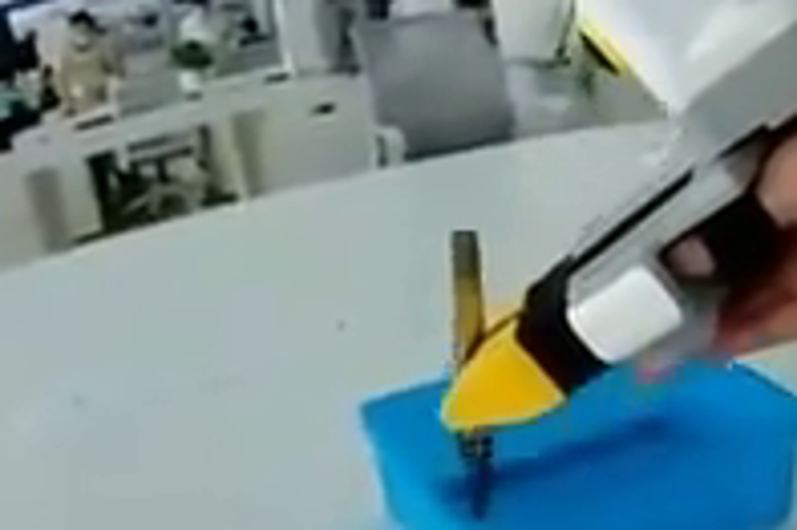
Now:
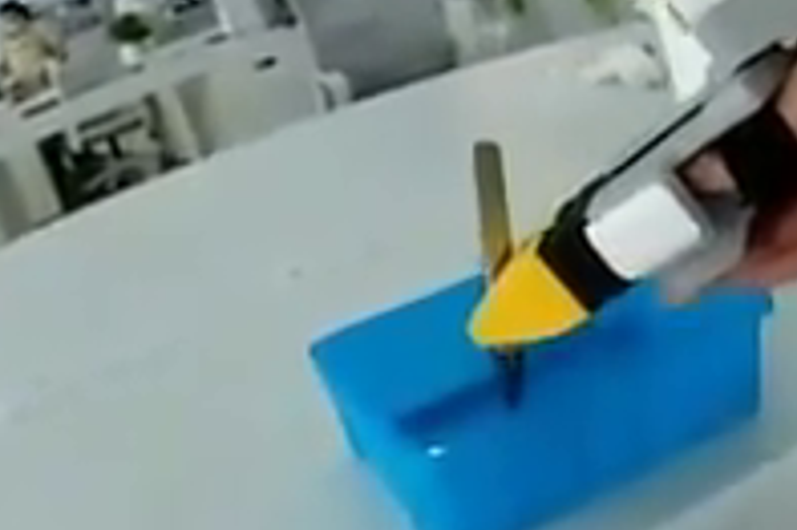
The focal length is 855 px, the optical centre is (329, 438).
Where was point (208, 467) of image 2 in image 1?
[237, 509]
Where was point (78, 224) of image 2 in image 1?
[119, 246]
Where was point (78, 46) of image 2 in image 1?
[139, 66]
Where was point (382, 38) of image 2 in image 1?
[442, 99]
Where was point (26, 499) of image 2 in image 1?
[49, 515]
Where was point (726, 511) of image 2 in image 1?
out of view
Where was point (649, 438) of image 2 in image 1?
out of view
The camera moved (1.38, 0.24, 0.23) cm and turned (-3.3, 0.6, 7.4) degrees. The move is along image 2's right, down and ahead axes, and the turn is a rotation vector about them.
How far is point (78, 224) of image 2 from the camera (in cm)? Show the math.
In image 1: (119, 246)
Lens distortion: too large to triangulate
Depth by eye ≈ 100.5 cm
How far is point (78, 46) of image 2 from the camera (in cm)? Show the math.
In image 1: (139, 66)
Lens distortion: too large to triangulate
Depth by eye ≈ 423.8 cm
